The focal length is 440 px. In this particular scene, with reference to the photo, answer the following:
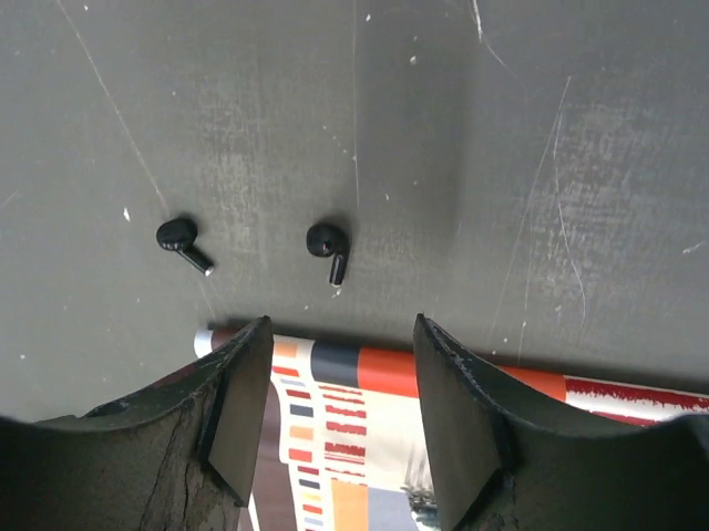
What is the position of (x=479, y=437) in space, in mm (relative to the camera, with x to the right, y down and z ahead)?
(22, 30, 76)

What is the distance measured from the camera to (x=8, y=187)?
22.6 cm

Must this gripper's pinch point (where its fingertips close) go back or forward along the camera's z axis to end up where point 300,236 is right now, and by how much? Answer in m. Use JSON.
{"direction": "forward", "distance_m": 0.049}

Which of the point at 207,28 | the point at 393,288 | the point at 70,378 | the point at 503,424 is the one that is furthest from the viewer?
the point at 70,378

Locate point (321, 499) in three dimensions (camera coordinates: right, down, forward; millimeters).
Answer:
(-21, 151, 283)

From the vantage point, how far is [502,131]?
0.16 m

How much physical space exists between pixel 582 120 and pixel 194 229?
0.555ft

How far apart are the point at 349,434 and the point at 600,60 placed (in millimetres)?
210

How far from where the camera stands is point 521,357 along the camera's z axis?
7.88 inches

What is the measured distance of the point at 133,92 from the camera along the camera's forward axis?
0.18 meters

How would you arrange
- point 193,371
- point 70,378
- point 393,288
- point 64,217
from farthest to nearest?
1. point 70,378
2. point 64,217
3. point 393,288
4. point 193,371

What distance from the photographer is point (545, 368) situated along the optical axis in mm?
200

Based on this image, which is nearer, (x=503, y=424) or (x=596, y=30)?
(x=503, y=424)

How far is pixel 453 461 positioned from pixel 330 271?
0.12 meters

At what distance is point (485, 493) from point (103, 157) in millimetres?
213

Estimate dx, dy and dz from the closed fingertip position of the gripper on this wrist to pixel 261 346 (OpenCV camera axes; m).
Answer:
(-0.023, 0.002, -0.023)

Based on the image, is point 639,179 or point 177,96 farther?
point 177,96

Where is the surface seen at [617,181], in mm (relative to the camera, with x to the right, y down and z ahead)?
(96, -32, 157)

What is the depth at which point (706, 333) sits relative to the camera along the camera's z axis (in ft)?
0.57

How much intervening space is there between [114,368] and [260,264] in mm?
141

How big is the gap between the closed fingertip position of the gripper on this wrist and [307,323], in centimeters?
7.4

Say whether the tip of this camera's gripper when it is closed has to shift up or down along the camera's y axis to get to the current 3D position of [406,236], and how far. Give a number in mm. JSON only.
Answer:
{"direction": "up", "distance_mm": 34}

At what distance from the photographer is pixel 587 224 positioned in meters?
0.17

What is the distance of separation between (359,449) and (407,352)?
7.5 centimetres

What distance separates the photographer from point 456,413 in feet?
0.30

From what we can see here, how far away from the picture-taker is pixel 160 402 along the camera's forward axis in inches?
3.09

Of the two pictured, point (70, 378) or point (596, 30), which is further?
point (70, 378)
